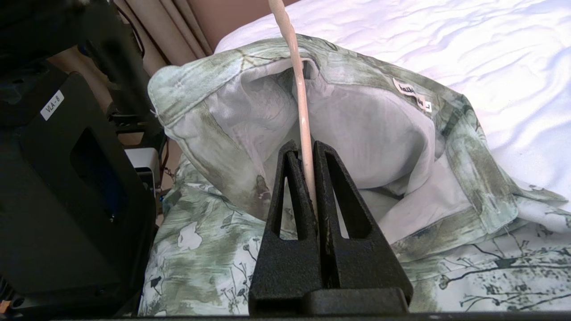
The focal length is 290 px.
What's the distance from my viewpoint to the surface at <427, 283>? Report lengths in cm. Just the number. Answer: 22.9
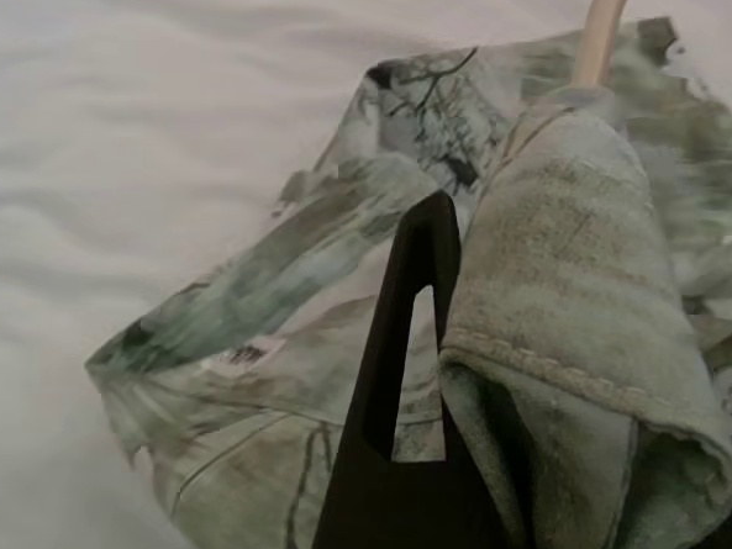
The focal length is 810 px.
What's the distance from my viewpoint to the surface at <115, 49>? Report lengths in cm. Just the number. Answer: 41.8
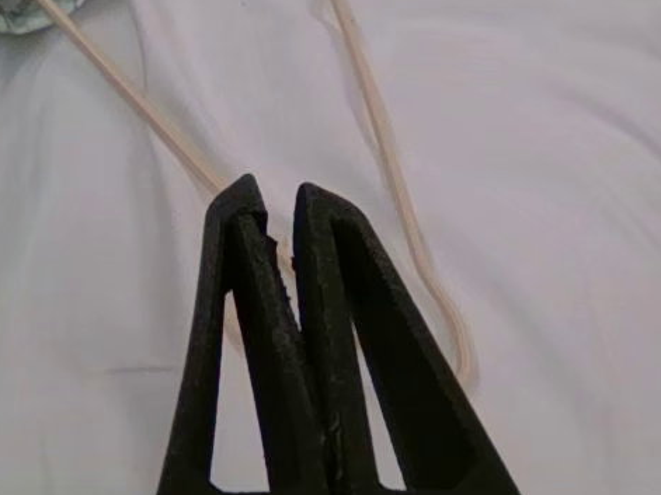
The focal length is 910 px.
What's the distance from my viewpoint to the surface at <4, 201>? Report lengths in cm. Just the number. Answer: 27.8
